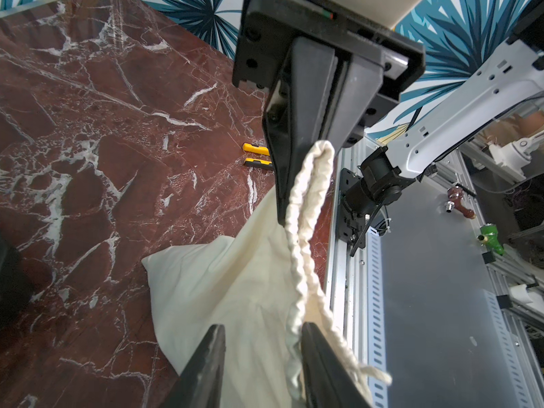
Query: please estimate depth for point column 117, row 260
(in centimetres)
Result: It's about 29.4 cm away.
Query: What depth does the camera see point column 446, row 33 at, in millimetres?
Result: Around 546 mm.
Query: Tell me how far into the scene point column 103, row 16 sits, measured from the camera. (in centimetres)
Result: I'd say 49.0 cm.
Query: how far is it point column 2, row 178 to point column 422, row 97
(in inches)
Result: Just about 34.8 in.
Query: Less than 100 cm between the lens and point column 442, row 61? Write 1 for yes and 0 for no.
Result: 1
